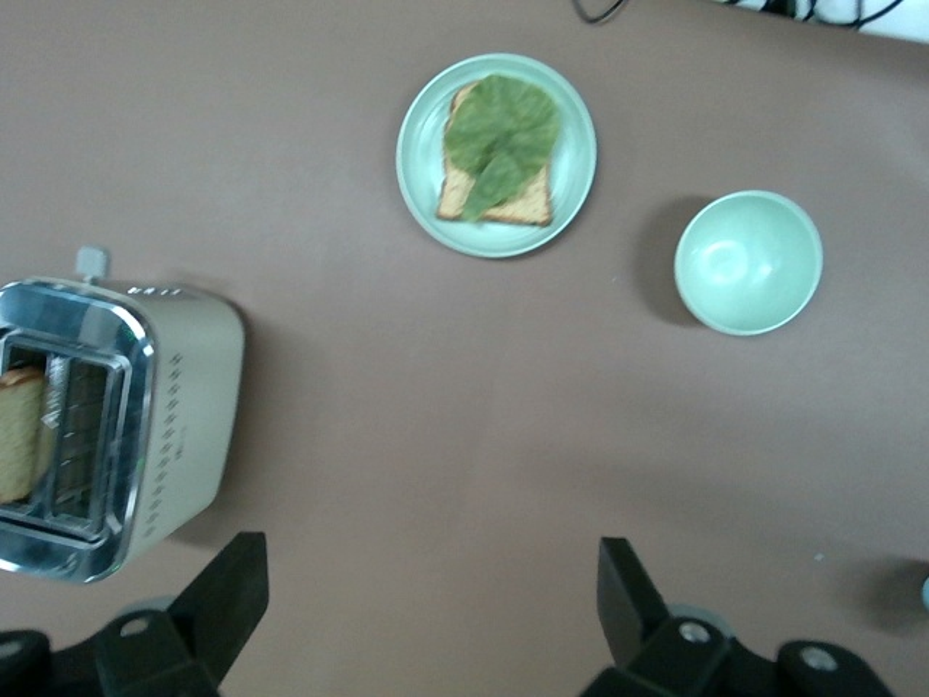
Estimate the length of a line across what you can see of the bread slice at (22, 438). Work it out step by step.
True span ≈ 11.0 cm
Endpoints: (22, 369), (22, 497)
Span in the image = 497 - 369 = 128 px
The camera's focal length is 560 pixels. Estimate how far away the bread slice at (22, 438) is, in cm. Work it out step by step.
Depth = focal length * true span / span in the image = 560 * 11.0 / 128 = 48.1 cm
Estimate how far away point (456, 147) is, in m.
0.562
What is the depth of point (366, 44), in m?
0.584
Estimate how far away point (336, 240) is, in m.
0.607
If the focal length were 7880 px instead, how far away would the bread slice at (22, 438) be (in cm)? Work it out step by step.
Depth = focal length * true span / span in the image = 7880 * 11.0 / 128 = 677.2 cm
